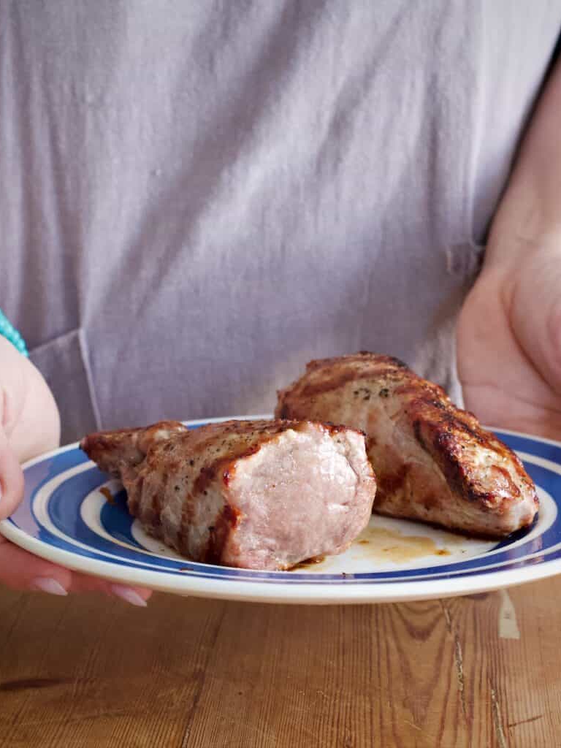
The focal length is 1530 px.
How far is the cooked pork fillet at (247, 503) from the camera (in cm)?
53.6
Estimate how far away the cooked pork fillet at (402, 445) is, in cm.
58.4
